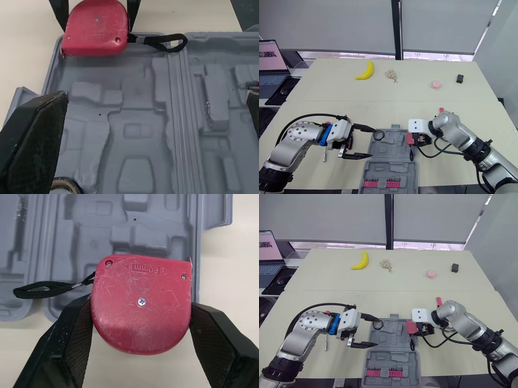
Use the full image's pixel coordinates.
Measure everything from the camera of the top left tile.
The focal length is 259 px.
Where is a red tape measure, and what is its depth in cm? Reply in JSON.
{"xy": [94, 29], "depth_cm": 22.8}
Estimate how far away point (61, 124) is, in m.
0.092
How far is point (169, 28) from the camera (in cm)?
29.7
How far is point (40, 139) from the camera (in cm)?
7.3
